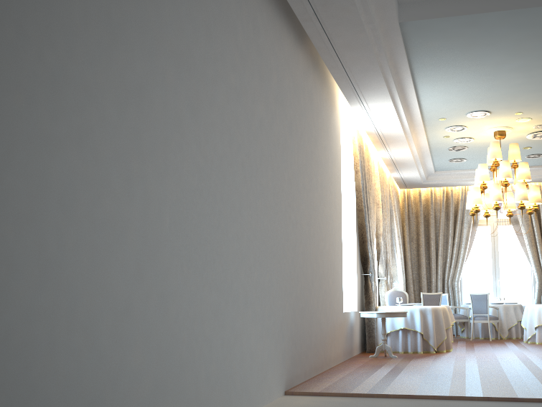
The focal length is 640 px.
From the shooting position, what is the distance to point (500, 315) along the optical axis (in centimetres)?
1505

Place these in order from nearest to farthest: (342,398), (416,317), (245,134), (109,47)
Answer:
(109,47) → (245,134) → (342,398) → (416,317)

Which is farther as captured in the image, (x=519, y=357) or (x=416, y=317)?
(x=416, y=317)

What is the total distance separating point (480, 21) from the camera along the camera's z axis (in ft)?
25.2

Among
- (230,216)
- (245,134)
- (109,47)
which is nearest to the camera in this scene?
(109,47)

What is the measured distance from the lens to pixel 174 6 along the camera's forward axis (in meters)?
4.55

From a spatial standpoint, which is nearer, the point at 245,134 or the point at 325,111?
the point at 245,134

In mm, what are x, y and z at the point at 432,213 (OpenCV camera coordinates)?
(4481, 277, 17448)

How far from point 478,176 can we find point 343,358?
4.75 meters

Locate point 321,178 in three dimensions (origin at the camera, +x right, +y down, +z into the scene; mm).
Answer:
(706, -352, 8918)

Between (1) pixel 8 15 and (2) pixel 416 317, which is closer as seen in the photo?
(1) pixel 8 15

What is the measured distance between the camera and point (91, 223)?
11.2 ft

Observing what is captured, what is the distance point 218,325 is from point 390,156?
9.44m

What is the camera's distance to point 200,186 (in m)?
4.83

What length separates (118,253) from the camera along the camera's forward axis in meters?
3.67

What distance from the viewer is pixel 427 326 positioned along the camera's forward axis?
37.3 ft

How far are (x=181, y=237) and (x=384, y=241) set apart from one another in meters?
10.2

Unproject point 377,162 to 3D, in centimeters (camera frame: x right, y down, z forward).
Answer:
(238, -91, 1408)

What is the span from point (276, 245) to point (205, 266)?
191 cm

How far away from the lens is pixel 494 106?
36.2ft

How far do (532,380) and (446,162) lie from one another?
8927 millimetres

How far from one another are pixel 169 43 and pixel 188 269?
5.16 ft

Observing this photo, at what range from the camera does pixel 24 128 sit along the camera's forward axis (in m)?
2.95
